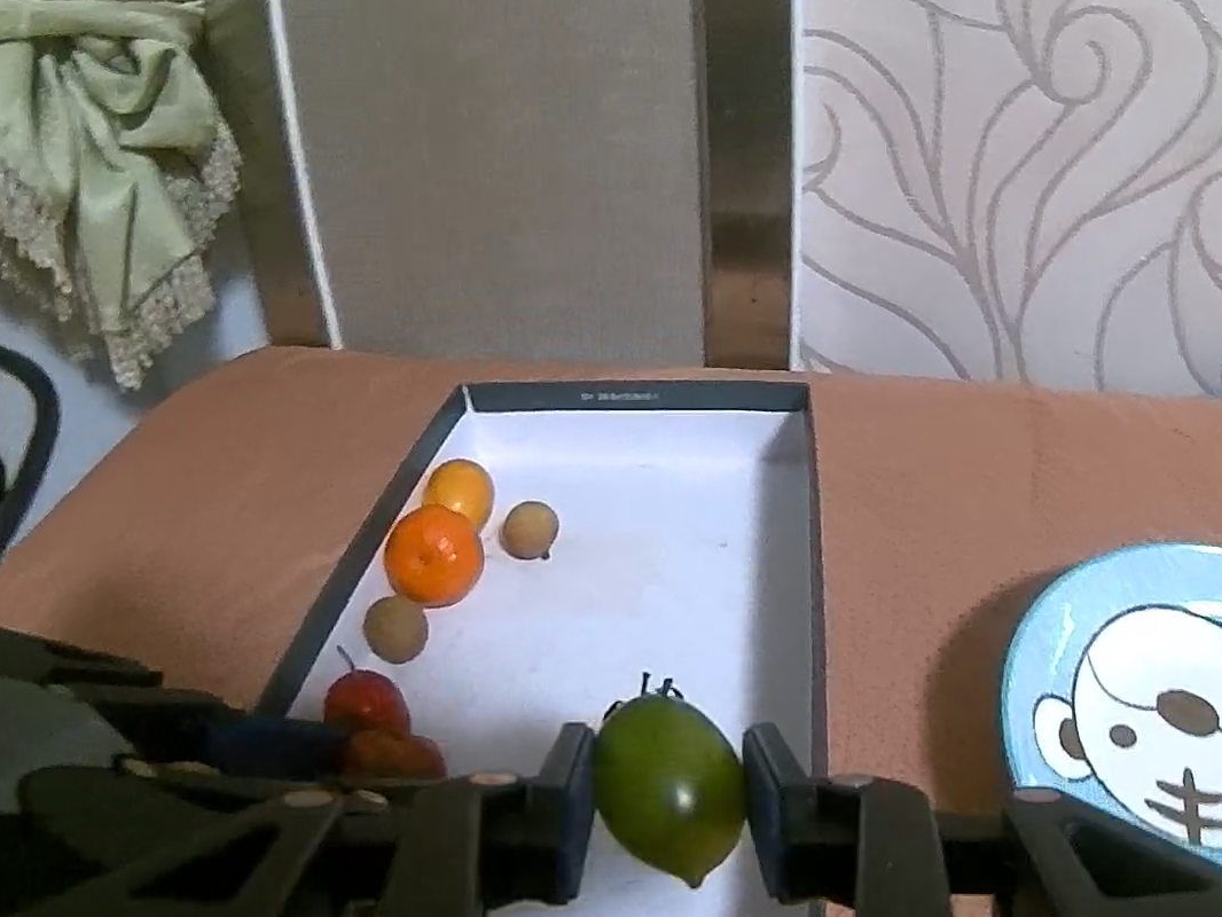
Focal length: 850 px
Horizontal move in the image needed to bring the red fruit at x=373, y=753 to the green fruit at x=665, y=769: right.
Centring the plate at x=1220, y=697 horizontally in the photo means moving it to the left.
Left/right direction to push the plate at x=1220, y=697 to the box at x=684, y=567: left.
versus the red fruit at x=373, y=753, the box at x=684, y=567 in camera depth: farther
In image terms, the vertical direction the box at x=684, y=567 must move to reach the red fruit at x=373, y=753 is down.
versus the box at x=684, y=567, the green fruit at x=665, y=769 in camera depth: closer
